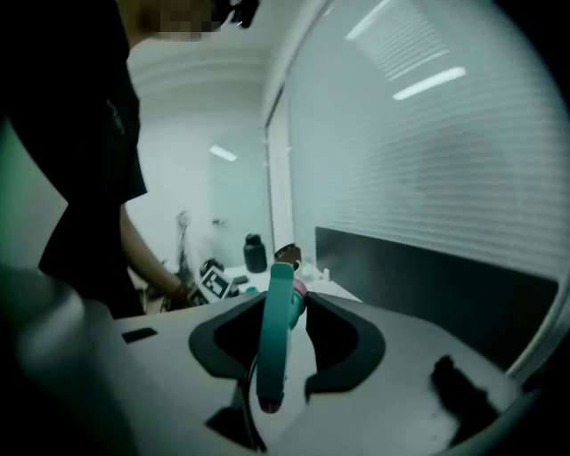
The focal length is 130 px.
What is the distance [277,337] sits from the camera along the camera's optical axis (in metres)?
0.066

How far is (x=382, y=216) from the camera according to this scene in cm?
36.1

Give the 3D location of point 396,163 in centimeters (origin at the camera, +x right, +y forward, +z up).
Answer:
(30.3, 28.5, 17.6)

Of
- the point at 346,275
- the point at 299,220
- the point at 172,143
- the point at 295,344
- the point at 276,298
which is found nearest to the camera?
the point at 276,298

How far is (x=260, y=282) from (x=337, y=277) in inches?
15.04

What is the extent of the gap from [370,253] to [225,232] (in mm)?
1743

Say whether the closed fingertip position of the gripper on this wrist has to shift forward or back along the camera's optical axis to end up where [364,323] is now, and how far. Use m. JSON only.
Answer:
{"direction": "back", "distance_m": 0.053}

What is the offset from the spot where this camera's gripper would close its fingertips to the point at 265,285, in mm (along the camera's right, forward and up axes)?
(-93, 525, -234)

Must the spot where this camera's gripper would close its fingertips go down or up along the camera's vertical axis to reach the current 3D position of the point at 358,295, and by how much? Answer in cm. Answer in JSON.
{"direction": "down", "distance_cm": 19.7}

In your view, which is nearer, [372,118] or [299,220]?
[372,118]

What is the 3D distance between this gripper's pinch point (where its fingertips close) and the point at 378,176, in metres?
0.433

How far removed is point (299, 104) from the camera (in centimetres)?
69.9

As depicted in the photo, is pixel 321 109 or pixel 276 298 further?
pixel 321 109

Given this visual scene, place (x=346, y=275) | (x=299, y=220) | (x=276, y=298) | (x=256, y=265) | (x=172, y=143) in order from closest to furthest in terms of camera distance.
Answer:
(x=276, y=298) < (x=346, y=275) < (x=256, y=265) < (x=299, y=220) < (x=172, y=143)

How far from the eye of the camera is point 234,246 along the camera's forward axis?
1788 mm

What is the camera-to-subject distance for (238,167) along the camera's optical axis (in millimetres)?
1635

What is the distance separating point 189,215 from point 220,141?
41.94 inches

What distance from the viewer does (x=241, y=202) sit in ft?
5.635

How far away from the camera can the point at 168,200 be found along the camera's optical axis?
1.498 meters

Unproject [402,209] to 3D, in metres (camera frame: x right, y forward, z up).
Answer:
(0.316, 0.297, 0.049)

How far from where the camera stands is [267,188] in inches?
68.79

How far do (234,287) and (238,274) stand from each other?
51.1cm

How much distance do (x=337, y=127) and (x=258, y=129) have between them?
1576 millimetres

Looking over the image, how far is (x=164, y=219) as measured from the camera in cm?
151.1

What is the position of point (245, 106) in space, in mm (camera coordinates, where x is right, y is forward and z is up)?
(-582, 1490, 1735)

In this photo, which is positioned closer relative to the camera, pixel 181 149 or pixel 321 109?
pixel 321 109

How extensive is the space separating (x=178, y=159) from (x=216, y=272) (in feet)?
6.710
